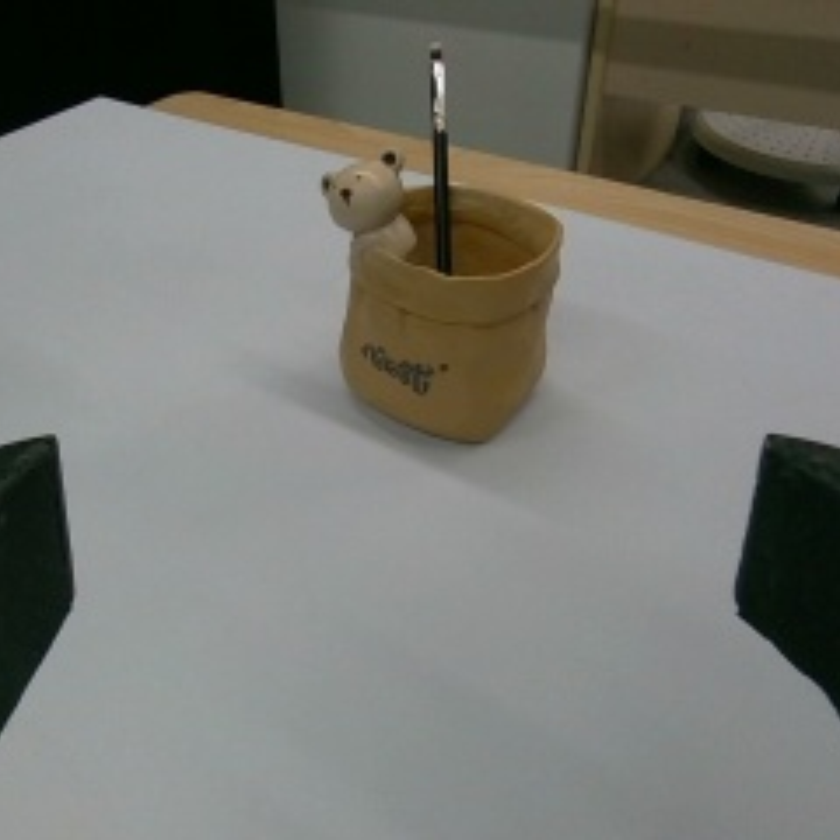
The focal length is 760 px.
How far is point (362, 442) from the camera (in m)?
0.309
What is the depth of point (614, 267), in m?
0.399
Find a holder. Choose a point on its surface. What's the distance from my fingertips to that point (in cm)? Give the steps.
Where the fingertips would meet: pixel (393, 464), depth: about 11.2 cm
Holder: pixel (446, 316), depth: about 26.5 cm
Forward = object depth - fingertip depth = 26.5 - 11.2 = 15.3 cm
Right of the fingertips: about 3.0 cm
Down from the fingertips: about -4.2 cm
Distance = sqrt(forward^2 + right^2 + down^2) = sqrt(15.3^2 + 3.0^2 + (-4.2)^2) = 16.1 cm
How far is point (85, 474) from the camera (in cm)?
30.6
